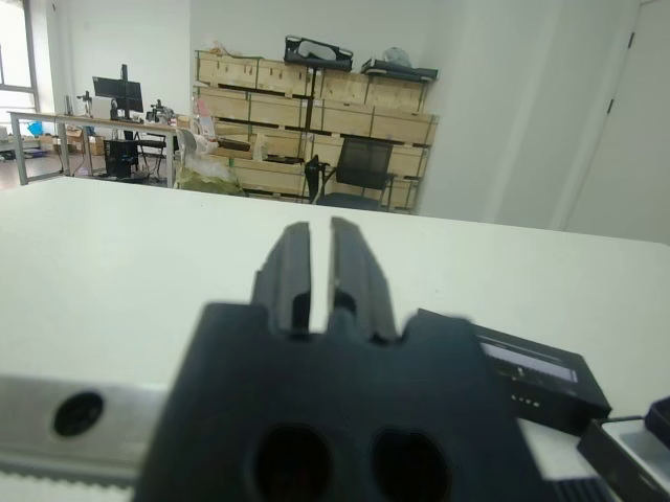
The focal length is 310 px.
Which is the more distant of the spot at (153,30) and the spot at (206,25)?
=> the spot at (153,30)
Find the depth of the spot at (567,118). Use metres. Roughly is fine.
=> 2.1 metres
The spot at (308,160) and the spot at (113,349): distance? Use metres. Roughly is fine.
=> 2.5 metres
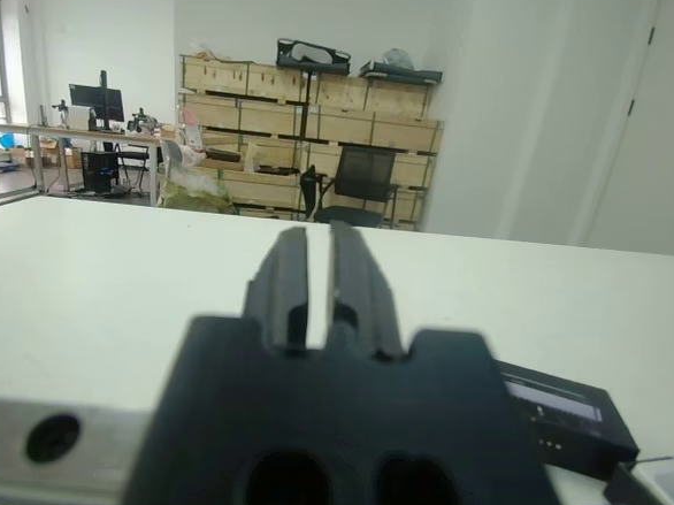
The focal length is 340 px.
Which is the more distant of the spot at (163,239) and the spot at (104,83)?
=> the spot at (104,83)
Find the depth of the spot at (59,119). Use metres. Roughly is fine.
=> 3.0 metres
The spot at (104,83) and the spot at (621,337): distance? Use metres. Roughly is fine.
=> 3.8 metres
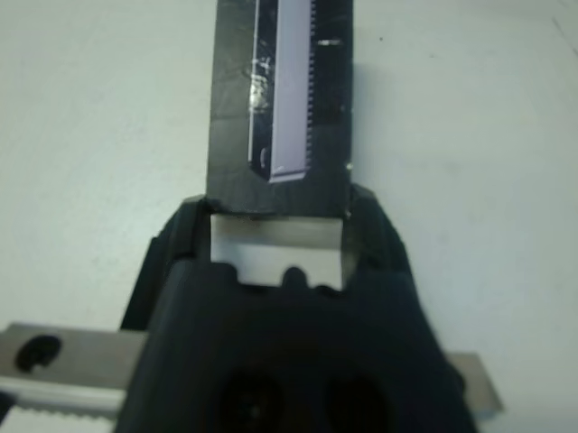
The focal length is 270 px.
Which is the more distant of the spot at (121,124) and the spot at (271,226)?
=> the spot at (121,124)
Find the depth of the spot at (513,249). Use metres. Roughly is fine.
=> 0.1 metres
